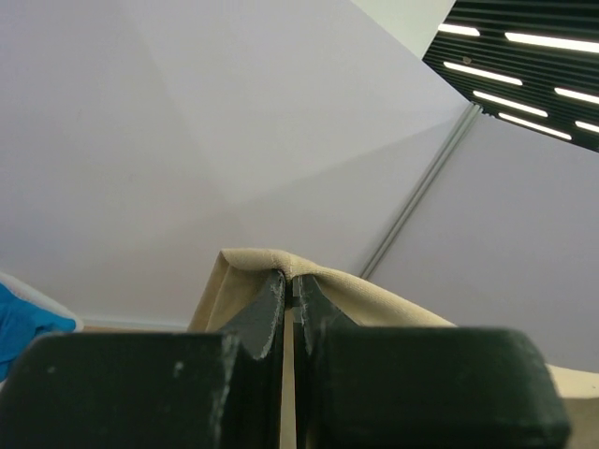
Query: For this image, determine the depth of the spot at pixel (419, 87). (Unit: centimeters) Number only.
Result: 98.7
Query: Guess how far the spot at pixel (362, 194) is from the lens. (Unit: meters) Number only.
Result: 1.097
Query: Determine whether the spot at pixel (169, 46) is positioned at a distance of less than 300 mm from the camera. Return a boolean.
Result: false
